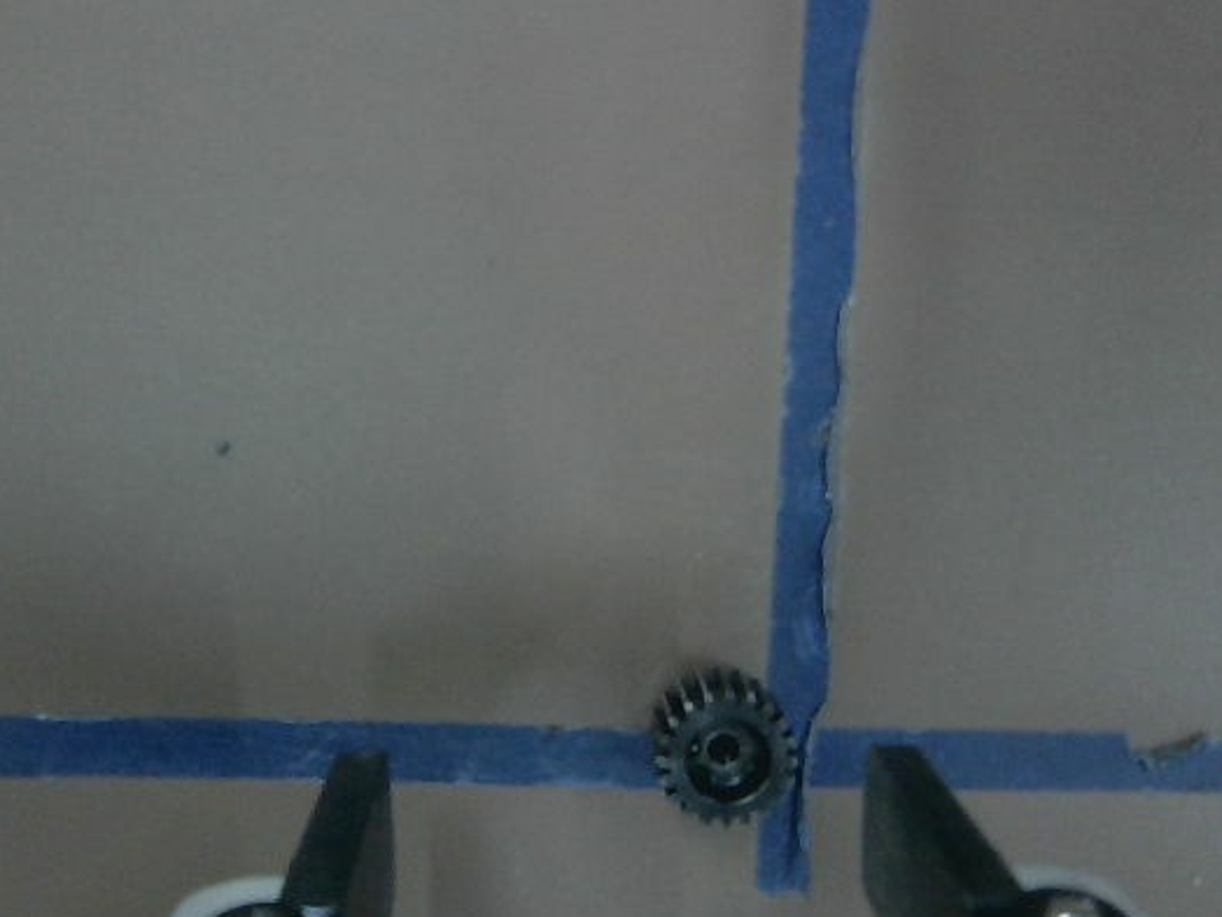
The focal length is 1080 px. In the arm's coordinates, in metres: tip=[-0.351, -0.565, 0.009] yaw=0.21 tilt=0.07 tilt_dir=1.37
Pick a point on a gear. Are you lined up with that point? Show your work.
Gear: pixel (724, 736)
Where the gripper would land: (614, 758)
Gap right in the picture ~ 0.018 m
Gap up in the picture ~ 0.005 m
Picture right, in the arm's axes = (cos(yaw), sin(yaw)) = (cos(0.21), sin(0.21)) = (0.978, 0.208)
Picture up, in the arm's axes = (-sin(yaw), cos(yaw)) = (-0.208, 0.978)
Move = gap right * picture right + gap up * picture up = 0.018 * (0.978, 0.208) + 0.005 * (-0.208, 0.978) = (0.017, 0.009) m
Goal = tip + move = (-0.351, -0.565) + (0.017, 0.009) = (-0.334, -0.556) m
Distance to move = sqrt(0.017**2 + 0.009**2) = 0.019 m
Lined up (within 0.02 m)? 0.019 < 0.02, so yes
